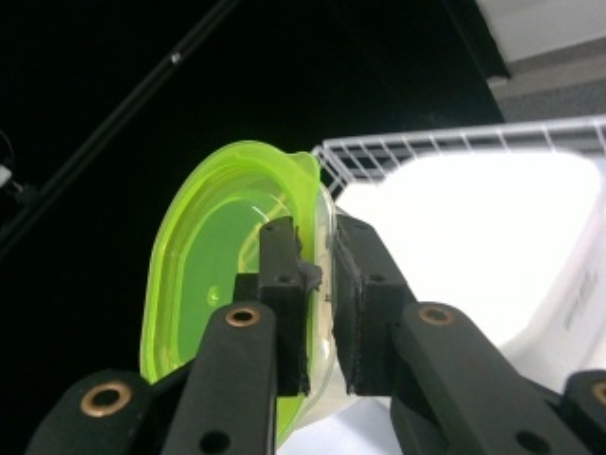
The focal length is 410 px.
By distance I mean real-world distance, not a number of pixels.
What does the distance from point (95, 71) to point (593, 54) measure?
1739 mm

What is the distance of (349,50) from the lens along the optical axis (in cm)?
143.9

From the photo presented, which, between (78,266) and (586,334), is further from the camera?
(78,266)

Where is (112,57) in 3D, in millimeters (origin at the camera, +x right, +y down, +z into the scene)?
(-534, -476, 1116)

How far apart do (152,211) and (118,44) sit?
477 mm

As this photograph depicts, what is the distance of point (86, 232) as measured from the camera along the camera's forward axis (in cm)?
110.4

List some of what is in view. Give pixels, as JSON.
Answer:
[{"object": "green lid", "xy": [209, 275]}]

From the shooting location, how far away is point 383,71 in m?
1.478

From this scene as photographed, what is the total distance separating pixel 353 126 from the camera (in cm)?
152.0

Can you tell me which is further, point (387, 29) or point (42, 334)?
point (387, 29)

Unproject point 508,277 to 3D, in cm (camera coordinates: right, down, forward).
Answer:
(8.4, 2.1, 17.4)

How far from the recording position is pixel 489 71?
184.2 cm

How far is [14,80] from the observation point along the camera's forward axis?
100.1 centimetres

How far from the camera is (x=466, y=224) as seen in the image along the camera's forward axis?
0.680ft

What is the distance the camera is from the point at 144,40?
1.152 m

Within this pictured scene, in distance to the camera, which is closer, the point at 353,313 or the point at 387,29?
the point at 353,313

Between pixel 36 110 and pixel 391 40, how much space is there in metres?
1.138

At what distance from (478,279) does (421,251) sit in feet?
0.120
